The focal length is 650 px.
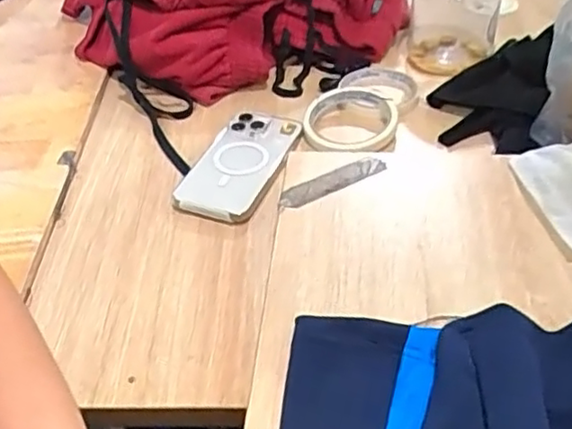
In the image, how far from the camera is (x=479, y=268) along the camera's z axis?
486 mm

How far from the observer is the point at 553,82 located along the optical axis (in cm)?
57.3

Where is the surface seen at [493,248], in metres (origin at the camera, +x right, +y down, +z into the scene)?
(0.151, 0.025, 0.498)

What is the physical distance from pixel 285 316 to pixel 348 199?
0.130m

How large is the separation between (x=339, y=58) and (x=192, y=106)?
19.0 cm

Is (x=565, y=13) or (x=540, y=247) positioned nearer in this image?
(x=540, y=247)

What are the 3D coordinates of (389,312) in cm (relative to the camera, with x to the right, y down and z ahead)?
(6.9, 6.6, 45.3)

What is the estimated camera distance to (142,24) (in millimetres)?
742

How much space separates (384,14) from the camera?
2.594 ft

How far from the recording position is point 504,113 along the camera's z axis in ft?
2.195

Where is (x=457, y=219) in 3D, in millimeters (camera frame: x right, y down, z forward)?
(132, 4, 522)

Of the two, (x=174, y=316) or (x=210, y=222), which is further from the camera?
(x=210, y=222)

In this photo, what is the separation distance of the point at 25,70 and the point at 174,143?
0.260 meters

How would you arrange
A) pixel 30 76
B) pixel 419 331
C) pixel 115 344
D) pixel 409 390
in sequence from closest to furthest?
pixel 409 390
pixel 419 331
pixel 115 344
pixel 30 76

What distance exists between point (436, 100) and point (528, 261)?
27.0 cm

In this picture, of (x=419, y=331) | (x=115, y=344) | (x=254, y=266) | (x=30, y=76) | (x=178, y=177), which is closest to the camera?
(x=419, y=331)

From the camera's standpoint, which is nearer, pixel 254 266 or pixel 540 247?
pixel 540 247

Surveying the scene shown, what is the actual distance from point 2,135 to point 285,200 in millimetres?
355

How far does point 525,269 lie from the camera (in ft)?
1.589

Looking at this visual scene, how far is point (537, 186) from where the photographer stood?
528 mm

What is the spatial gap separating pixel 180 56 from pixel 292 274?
0.341m

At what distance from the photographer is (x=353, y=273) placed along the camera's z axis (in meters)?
0.486

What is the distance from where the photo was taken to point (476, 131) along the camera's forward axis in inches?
26.42
